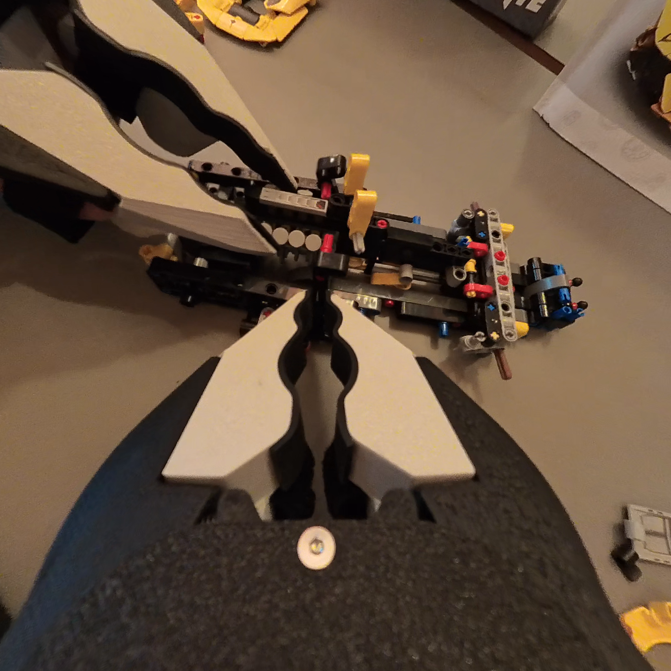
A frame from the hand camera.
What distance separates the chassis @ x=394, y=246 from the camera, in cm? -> The depth is 16.0 centimeters.
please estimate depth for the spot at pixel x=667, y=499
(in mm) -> I'd say 182 millimeters.
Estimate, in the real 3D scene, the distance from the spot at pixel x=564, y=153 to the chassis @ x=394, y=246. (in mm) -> About 205 millimeters.
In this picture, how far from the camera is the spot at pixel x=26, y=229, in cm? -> 16.6 centimeters.
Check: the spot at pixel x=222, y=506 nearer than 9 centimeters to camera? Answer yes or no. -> Yes.
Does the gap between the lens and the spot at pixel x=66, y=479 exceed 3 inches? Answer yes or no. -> Yes.
